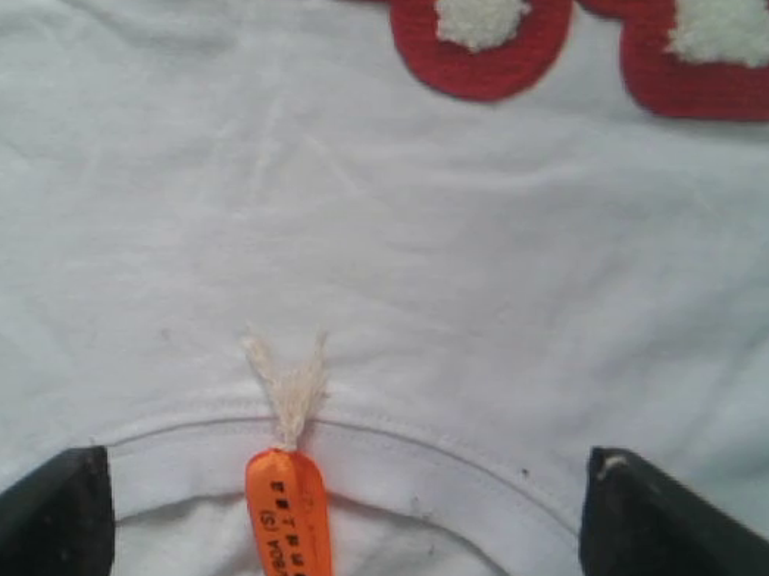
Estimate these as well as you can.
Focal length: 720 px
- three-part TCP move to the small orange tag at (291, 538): 0.01 metres to the left, then 0.04 metres down, then 0.04 metres forward
